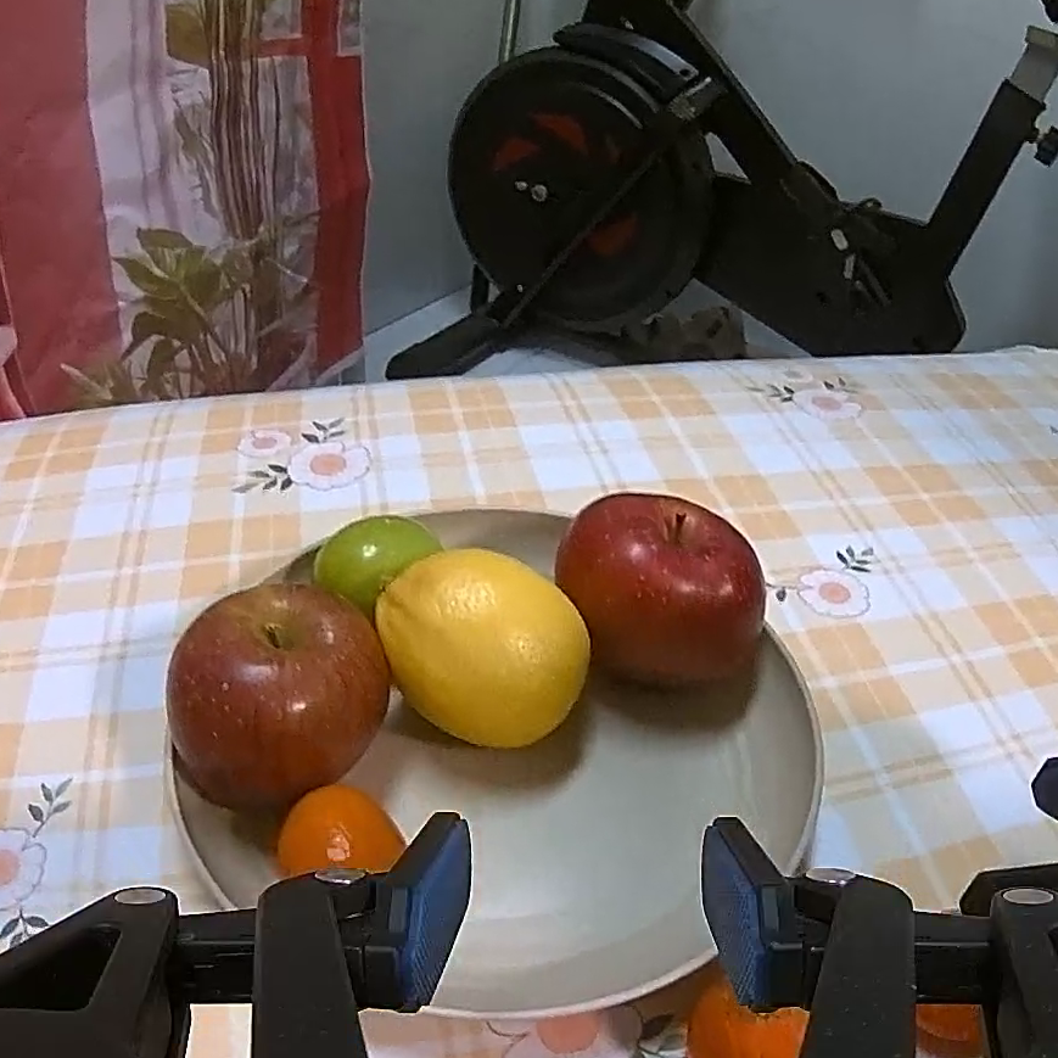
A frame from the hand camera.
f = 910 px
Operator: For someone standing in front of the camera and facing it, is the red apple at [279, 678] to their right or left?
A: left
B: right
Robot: B
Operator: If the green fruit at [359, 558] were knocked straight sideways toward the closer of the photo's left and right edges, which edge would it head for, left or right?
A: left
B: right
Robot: A
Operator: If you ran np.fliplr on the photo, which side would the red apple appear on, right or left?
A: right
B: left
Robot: A
